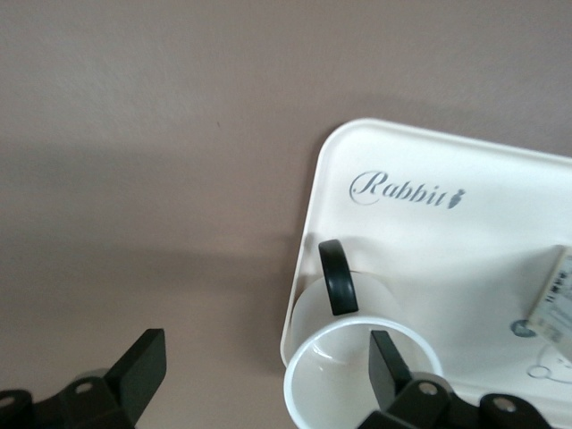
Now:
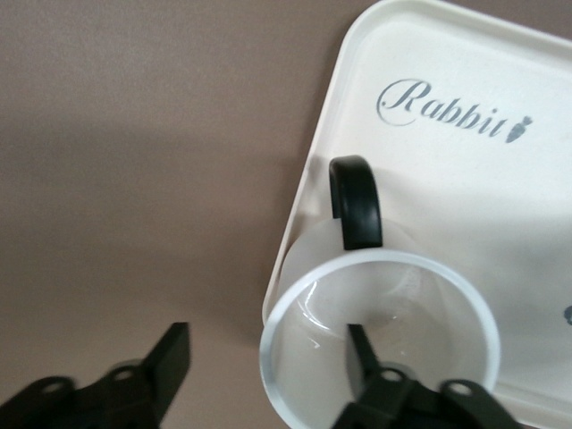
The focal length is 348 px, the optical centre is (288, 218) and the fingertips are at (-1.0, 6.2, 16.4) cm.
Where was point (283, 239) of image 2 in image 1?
[291, 296]
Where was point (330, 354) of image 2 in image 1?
[334, 377]
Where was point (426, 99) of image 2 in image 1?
[385, 184]
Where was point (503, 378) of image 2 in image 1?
[470, 381]
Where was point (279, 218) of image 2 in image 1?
[286, 279]
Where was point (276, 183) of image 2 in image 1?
[281, 254]
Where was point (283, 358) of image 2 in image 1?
[300, 387]
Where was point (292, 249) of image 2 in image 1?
[299, 302]
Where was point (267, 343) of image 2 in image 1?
[290, 378]
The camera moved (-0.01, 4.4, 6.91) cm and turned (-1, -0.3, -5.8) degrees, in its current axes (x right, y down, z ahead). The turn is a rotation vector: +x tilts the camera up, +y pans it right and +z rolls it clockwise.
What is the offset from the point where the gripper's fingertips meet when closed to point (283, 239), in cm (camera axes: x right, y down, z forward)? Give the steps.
In image 1: (291, 296)
Lens distortion: small
Corrected for the turn = (291, 296) rotated by (1, 0.3, 5.8) degrees = (285, 290)
Parallax in y = 290 − 239 = 51 px
Pixels from centre = 290 − 218 = 72 px
Depth = (focal length × move down − pixels from centre × move ahead) / parallax = (348 × 4.4 − 72 × 6.91) / 51 = (1531.2 − 497.52) / 51 = 1033.68 / 51 = 20.3 cm
Right of the camera = (x − centre x) × depth / focal length = (283 − 288) × 20.3 / 348 = -0.3 cm
Down from the camera = (y − centre y) × depth / focal length = (239 − 218) × 20.3 / 348 = 1.2 cm
Offset = (right, down, depth) − fingertips = (-0.3, 1.2, 20.3) − (-1.0, 6.2, 16.4) = (0.7, -5.0, 3.9) cm
Between the fingers? no
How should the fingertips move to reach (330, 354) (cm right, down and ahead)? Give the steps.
In image 1: (334, 377)
Lens distortion: small
Corrected for the turn = (334, 377) rotated by (1, 0.3, 5.8) degrees = (320, 374)
Parallax in y = 374 − 354 = 20 px
Pixels from centre = 374 − 218 = 156 px
Depth = (focal length × move down − pixels from centre × move ahead) / parallax = (348 × 4.4 − 156 × 6.91) / 20 = (1531.2 − 1077.96) / 20 = 453.24 / 20 = 22.7 cm
Right of the camera = (x − centre x) × depth / focal length = (330 − 288) × 22.7 / 348 = 2.7 cm
Down from the camera = (y − centre y) × depth / focal length = (354 − 218) × 22.7 / 348 = 8.9 cm
Offset = (right, down, depth) − fingertips = (2.7, 8.9, 22.7) − (-1.0, 6.2, 16.4) = (3.7, 2.7, 6.3) cm
Between the fingers? no
